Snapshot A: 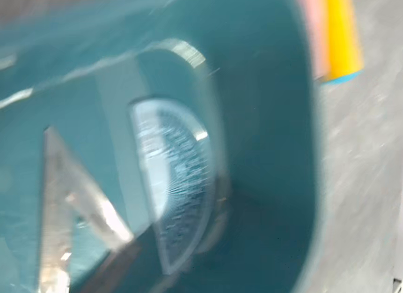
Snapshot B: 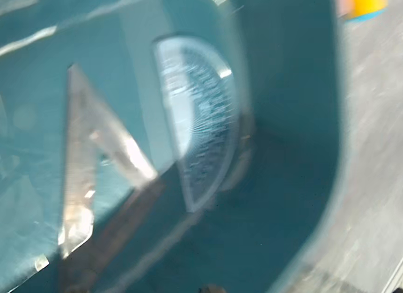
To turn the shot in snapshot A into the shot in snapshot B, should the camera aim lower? Yes.
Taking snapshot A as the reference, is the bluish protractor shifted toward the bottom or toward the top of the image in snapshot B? Toward the top.
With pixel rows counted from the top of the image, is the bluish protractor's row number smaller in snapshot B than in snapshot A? Yes.
